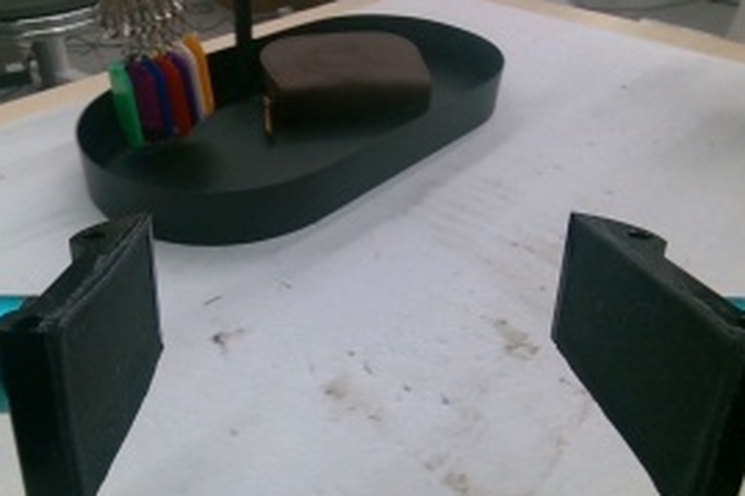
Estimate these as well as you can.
Input: How far is the black oval tray seen at 234,170 from the brown pouch seen at 342,76? A rough figure will do.
Output: 97 mm
Input: How much distance separates the camera from the brown pouch seen at 342,76? A rough figure will do.
Output: 377 mm
Input: Estimate the distance from the camera to the black oval tray seen at 234,170. A rough figure will do.
Output: 339 mm
Input: Tell me if the brown pouch seen at 342,76 is wider than 150 mm. Return a boolean.
Output: false
